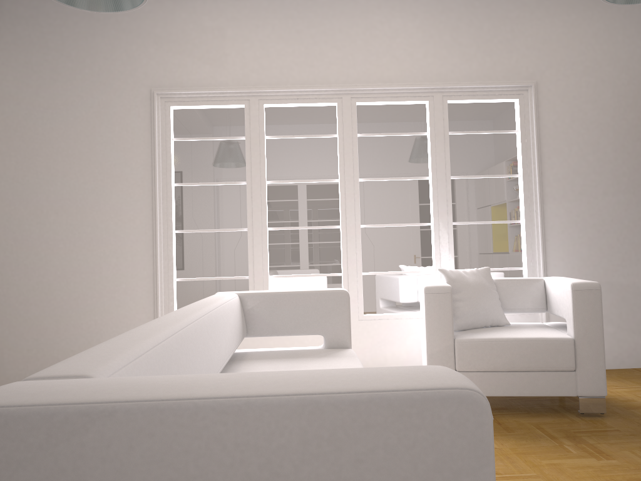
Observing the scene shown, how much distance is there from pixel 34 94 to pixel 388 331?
3626 mm

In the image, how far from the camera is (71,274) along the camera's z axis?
15.3 feet

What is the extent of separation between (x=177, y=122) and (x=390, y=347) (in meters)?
2.66

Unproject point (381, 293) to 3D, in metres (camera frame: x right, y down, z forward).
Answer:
(0.53, 0.56, 4.79)

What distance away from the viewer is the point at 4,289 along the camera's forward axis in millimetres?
4634

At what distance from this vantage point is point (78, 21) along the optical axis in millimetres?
4767

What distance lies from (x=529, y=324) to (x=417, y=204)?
4.50 ft

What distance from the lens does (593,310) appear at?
3453mm

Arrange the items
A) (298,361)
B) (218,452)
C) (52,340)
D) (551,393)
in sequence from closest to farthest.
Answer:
(218,452), (298,361), (551,393), (52,340)

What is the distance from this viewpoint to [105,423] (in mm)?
802

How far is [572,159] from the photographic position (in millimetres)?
4859

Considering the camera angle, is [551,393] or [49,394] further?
[551,393]

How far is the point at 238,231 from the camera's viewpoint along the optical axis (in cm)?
478

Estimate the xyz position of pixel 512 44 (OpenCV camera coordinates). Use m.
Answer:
(1.69, -1.62, 4.89)

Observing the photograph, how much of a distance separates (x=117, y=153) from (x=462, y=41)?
315 cm

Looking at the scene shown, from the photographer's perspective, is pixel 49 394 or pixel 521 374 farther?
pixel 521 374

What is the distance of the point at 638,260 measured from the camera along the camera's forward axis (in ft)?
15.9

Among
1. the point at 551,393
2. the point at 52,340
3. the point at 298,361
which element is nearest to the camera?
the point at 298,361

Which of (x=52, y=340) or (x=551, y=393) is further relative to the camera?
(x=52, y=340)

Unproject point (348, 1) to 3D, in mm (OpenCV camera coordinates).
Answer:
(244, -1990, 4861)

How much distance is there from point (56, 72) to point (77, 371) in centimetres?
443

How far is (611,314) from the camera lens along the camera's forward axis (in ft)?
15.8

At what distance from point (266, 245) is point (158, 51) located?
1919mm
